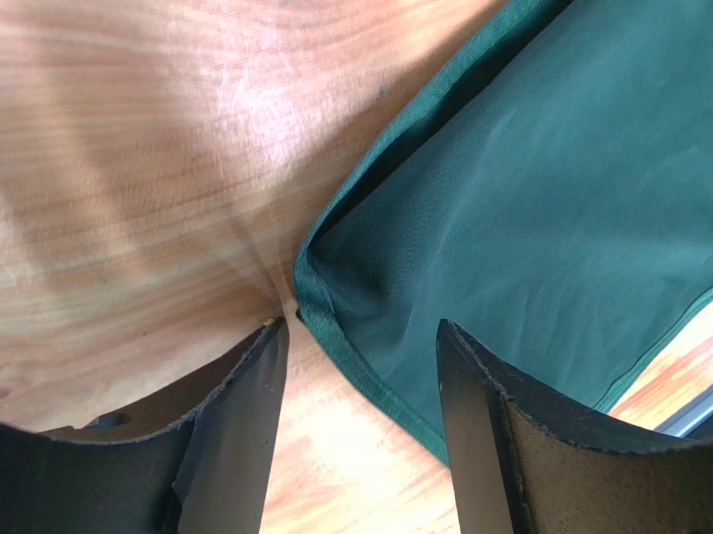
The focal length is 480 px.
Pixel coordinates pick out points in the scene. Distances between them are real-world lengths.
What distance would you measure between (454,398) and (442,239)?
0.06 metres

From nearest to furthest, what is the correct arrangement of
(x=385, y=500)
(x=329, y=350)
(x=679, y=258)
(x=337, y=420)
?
1. (x=329, y=350)
2. (x=337, y=420)
3. (x=385, y=500)
4. (x=679, y=258)

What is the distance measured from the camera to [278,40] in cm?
11.7

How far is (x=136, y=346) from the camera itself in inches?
5.22

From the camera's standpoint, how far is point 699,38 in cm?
18.9

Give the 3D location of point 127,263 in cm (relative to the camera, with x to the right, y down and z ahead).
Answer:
(-5.8, -0.1, 12.2)

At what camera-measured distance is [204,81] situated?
113mm

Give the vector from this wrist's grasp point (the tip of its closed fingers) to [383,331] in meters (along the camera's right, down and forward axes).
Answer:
(0.008, 0.002, 0.017)

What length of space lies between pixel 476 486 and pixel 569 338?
0.17 meters

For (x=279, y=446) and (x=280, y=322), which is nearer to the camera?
(x=280, y=322)

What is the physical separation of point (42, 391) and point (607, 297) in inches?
9.58

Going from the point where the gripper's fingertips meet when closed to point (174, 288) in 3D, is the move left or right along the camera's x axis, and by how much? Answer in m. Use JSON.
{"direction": "left", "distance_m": 0.051}

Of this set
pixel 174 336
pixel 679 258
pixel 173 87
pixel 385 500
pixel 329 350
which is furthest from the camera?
pixel 679 258

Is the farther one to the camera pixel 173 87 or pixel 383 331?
pixel 383 331

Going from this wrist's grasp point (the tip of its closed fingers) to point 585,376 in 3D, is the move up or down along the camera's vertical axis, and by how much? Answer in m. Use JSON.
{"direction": "down", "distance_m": 0.041}

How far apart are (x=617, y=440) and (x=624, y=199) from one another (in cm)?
17.7

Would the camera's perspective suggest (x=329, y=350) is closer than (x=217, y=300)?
No

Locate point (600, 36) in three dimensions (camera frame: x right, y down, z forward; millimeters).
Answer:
(81, -77, 158)

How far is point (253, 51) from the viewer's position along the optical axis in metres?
0.12

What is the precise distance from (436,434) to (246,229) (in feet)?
0.45

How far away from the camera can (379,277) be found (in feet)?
0.50

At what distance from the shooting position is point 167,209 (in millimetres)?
121

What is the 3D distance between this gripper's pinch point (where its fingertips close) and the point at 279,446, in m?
0.06

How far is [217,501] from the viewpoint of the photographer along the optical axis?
0.254 feet

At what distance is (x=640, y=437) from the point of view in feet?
0.22

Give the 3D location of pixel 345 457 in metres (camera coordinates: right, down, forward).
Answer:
(-0.004, 0.079, 0.198)
